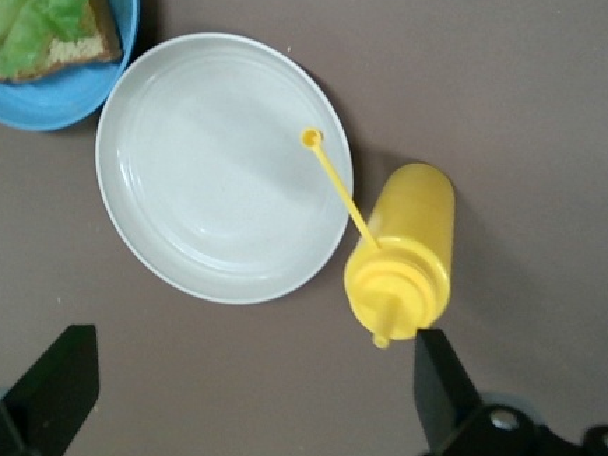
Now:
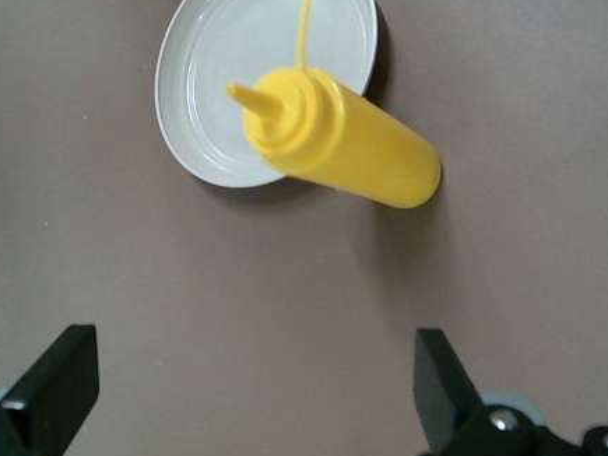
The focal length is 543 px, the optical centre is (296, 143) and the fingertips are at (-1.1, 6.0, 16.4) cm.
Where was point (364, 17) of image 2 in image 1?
[305, 93]
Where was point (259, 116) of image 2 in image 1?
[373, 309]
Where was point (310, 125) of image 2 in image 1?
[433, 303]
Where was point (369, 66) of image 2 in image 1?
[347, 147]
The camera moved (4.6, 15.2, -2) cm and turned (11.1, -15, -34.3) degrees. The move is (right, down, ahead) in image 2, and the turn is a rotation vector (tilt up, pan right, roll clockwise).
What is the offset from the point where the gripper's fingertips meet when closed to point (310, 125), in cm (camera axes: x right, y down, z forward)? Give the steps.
Match in image 1: (433, 303)
Lens distortion: small
Corrected for the turn = (433, 303) rotated by (-11.1, 15, 34.3) degrees = (435, 546)
Shift in y = 546 - 125 = 421 px
Pixels from centre = 546 - 143 = 403 px
Depth = (focal length · move down - pixels from centre · move ahead) / shift = (543 · 15.2 - 403 · (-2)) / 421 = (8253.6 - (-806)) / 421 = 9059.6 / 421 = 21.5 cm
Right of the camera = (x - centre x) · depth / focal length = (310 - 296) · 21.5 / 543 = 0.6 cm
Down from the camera = (y - centre y) · depth / focal length = (125 - 143) · 21.5 / 543 = -0.7 cm
Offset = (right, down, depth) - fingertips = (0.6, -0.7, 21.5) - (-1.1, 6.0, 16.4) = (1.7, -6.7, 5.1) cm
Between the fingers? no
